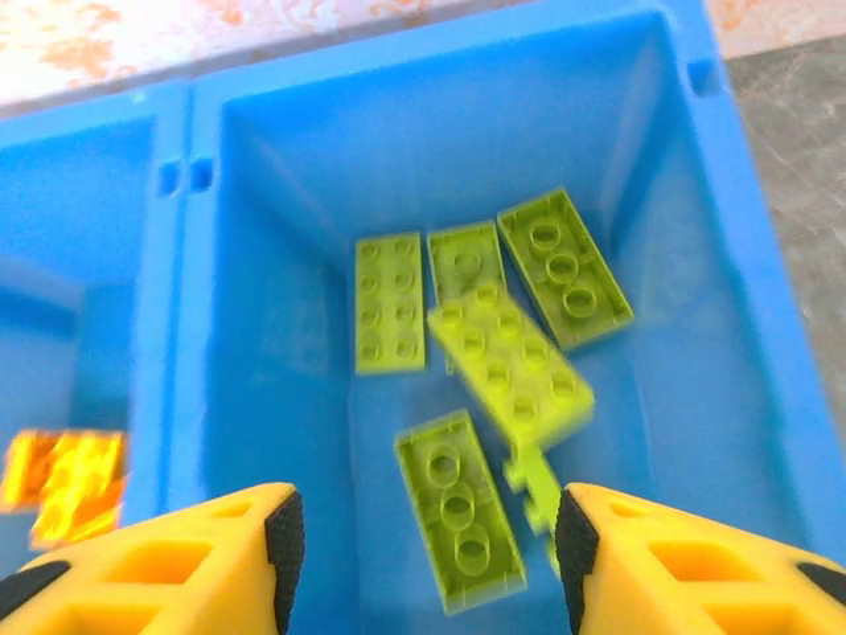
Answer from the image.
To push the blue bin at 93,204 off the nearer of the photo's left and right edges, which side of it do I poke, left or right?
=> Right
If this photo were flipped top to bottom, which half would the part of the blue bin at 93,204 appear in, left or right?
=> Left
